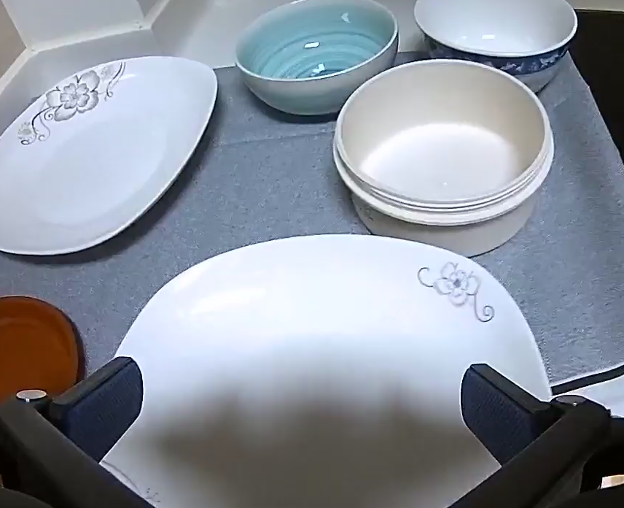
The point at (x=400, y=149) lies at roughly 34.9 centimetres from the camera.
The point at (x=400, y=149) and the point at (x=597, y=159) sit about 12.8 centimetres from each other.
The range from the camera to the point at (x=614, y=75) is 36.7 centimetres.
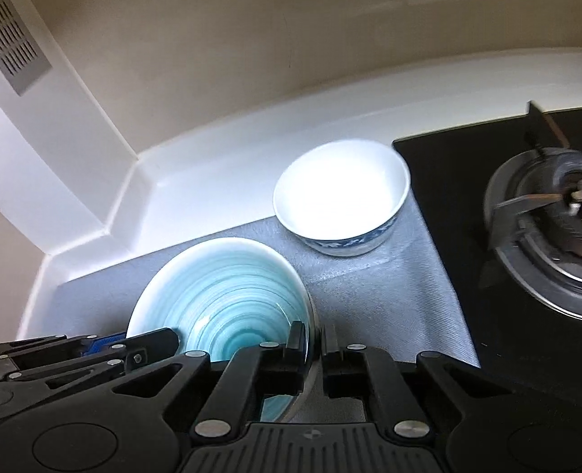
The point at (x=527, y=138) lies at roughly 29.5 centimetres from the camera.
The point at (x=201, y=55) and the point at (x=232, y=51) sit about 4.0 centimetres from each other.
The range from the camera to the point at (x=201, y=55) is 37.7 centimetres.
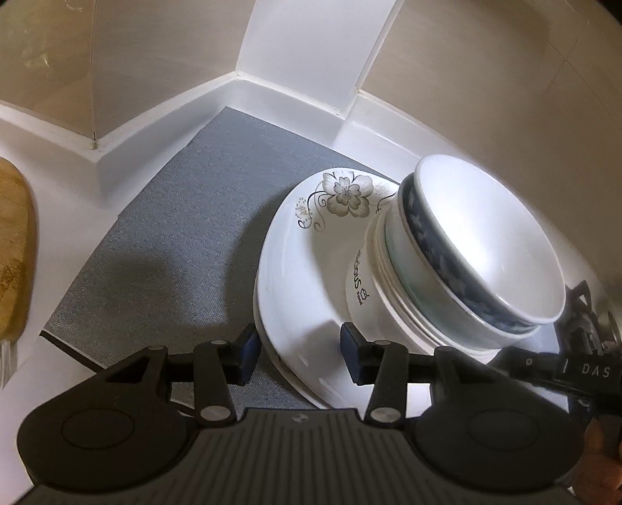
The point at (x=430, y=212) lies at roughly 11.6 centimetres from the camera.
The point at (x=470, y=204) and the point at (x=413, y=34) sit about 36.8 centimetres from each other.
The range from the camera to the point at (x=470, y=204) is 15.3 centimetres.
